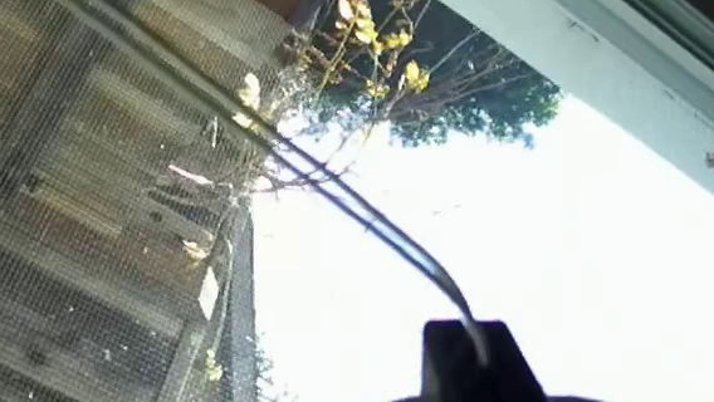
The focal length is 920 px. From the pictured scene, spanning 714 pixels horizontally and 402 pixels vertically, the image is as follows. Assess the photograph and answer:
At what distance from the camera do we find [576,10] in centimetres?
46.7

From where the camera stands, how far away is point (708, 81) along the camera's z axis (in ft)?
1.51

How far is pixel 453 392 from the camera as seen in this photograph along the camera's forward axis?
0.456ft

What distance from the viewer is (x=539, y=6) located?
0.48 meters

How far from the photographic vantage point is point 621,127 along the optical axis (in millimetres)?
548

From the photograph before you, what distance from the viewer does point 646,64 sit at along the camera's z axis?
49.3 cm

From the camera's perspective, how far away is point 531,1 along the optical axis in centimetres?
48.3

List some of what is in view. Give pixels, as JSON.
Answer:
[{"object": "thin double cord", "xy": [455, 289]}]

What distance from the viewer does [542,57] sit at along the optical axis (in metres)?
0.52
